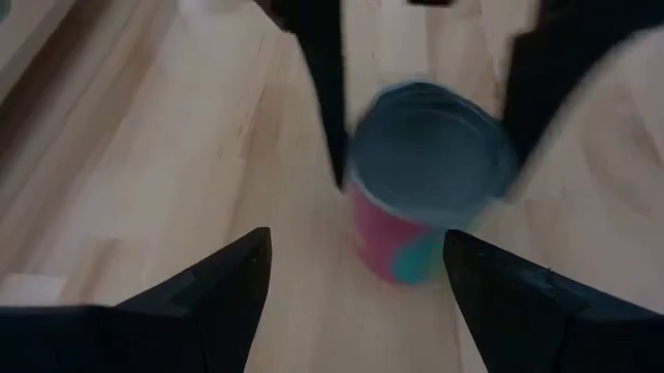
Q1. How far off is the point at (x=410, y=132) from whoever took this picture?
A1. Approximately 141 mm

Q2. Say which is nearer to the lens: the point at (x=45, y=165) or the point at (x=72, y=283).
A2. The point at (x=72, y=283)

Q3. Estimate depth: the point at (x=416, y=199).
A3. Approximately 129 mm

